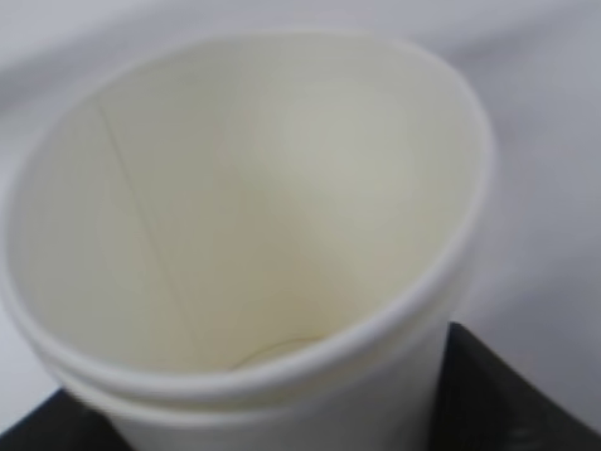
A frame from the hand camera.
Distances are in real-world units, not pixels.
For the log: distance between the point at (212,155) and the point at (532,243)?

About 131 mm, straight-line.

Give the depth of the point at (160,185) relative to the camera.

I'd estimate 121 mm.

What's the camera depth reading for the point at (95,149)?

It's 108 mm away.

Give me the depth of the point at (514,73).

It's about 278 mm away.

